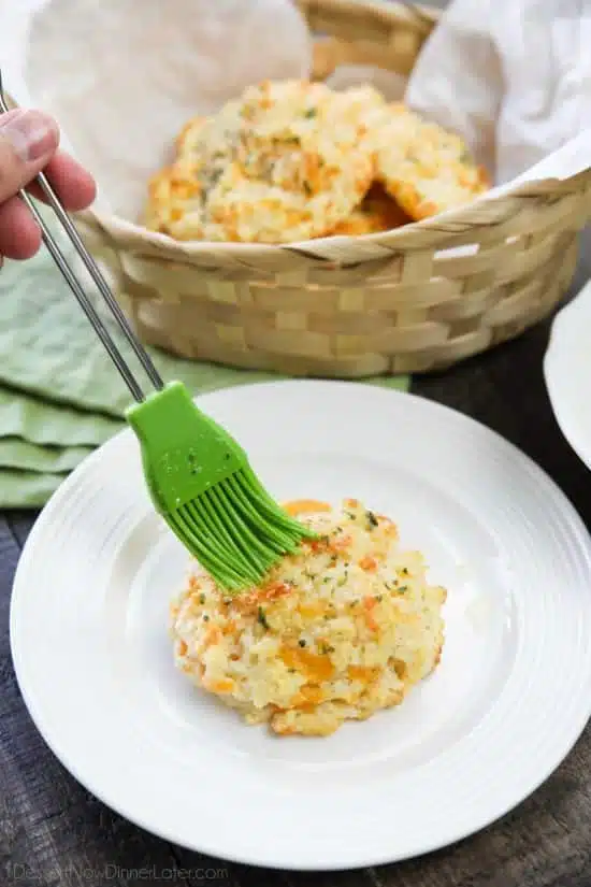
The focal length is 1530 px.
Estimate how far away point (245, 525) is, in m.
0.479
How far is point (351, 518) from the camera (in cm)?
49.6
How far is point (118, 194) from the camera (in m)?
0.626
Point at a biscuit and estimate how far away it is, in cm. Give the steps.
Position in the image: (288, 167)
Edges: (219, 238), (346, 104)
Span in pixels = sqrt((346 - 219)**2 + (238 - 104)**2) = 185 px
True span ~ 7.0 cm
Distance from the camera = focal length * true span / span in pixels = 1530 * 7.0 / 185 = 57.9 cm
